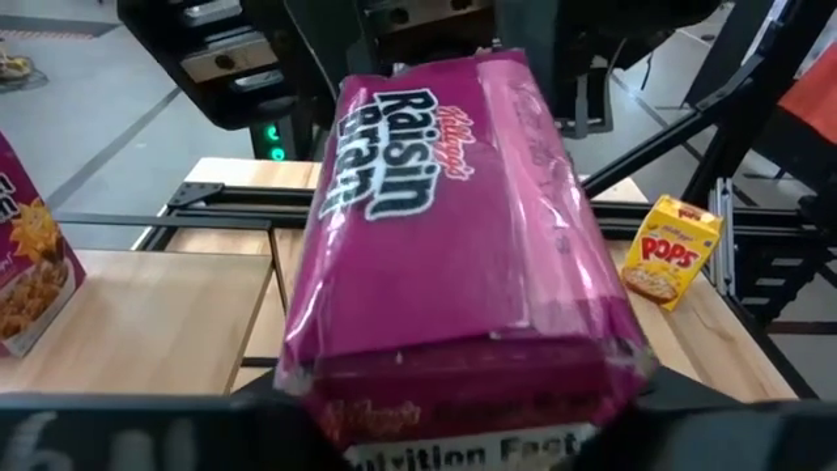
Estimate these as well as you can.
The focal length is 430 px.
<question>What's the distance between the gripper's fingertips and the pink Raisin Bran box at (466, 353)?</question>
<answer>Approximately 0.055 metres.</answer>
